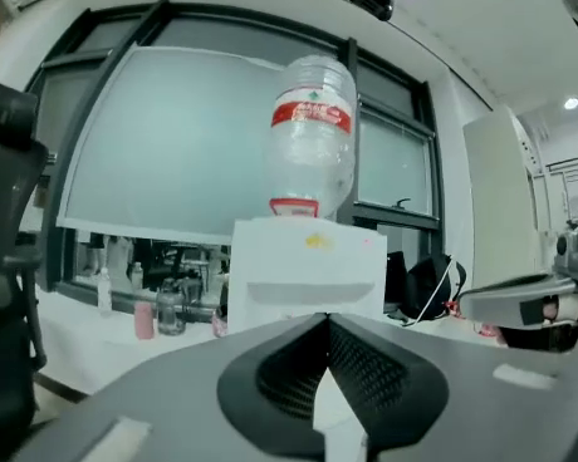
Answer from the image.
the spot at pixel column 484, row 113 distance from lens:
45.6 inches.
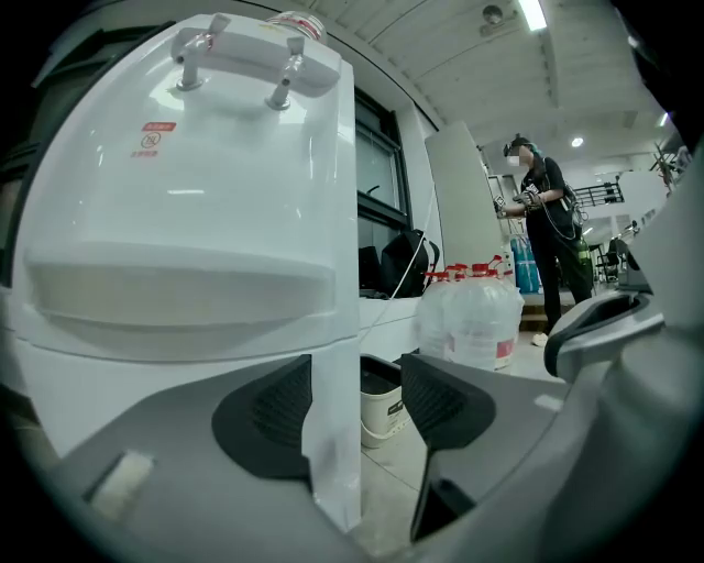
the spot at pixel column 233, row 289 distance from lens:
2.8 inches.
